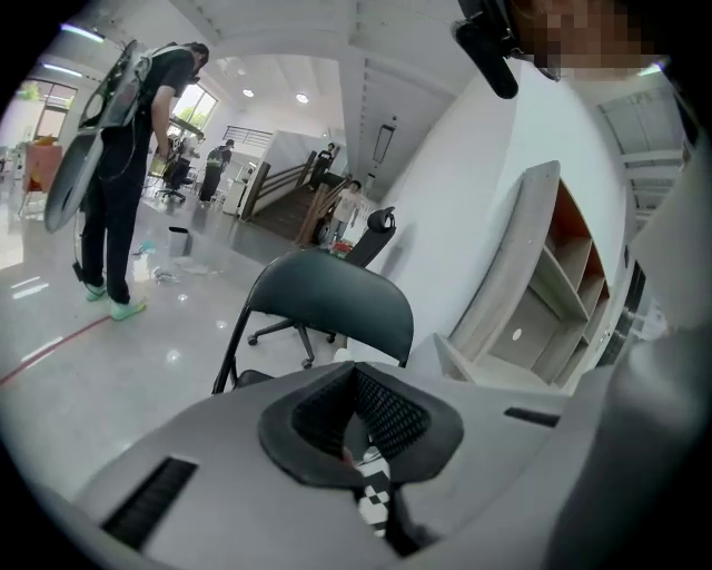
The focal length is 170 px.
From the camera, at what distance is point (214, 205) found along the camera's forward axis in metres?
3.043

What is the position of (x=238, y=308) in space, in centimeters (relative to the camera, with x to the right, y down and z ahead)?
(-93.3, 21.7, 119.6)

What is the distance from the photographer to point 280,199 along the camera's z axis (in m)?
3.875

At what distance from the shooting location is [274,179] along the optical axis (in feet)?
11.298

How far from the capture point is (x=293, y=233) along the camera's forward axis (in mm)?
3650

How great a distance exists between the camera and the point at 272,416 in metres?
0.050

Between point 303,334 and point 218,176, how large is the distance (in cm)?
396.8

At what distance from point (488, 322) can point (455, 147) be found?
1.034 metres

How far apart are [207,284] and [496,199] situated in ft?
6.469

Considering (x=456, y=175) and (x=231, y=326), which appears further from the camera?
(x=231, y=326)

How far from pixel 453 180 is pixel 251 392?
976 mm

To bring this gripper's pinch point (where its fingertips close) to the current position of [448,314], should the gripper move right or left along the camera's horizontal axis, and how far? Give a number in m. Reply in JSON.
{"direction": "right", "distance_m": 0.265}

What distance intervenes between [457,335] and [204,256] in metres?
2.248

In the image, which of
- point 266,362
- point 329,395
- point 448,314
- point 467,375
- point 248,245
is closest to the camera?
point 329,395

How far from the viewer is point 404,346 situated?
43.2cm

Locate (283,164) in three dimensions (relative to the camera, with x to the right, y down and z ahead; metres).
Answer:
(-1.742, -2.911, 3.454)

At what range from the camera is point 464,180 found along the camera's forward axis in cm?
56.7

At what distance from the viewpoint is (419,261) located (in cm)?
73.7

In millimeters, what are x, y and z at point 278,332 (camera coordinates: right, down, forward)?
(-566, 378, 1174)

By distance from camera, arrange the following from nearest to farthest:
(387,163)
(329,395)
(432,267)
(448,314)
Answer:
(329,395) < (448,314) < (432,267) < (387,163)

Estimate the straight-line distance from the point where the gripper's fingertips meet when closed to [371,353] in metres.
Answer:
0.778

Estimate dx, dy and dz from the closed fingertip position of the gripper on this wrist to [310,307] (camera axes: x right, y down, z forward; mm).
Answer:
(-113, 9, 288)

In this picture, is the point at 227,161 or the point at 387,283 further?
the point at 227,161

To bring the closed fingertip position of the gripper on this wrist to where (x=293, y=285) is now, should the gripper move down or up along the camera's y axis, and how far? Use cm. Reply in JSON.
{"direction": "up", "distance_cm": 4.5}

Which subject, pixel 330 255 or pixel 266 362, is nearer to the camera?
pixel 330 255

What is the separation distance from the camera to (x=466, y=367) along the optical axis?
307mm

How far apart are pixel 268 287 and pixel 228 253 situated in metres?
1.630
